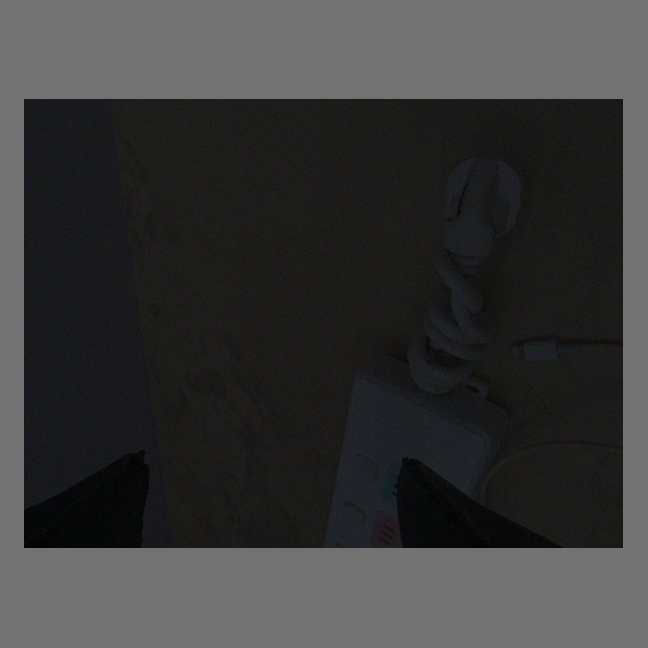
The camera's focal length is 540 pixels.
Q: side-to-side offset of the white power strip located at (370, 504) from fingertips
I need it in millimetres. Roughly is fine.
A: 50 to the right
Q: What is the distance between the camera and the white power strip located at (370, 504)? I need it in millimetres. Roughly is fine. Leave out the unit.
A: 324
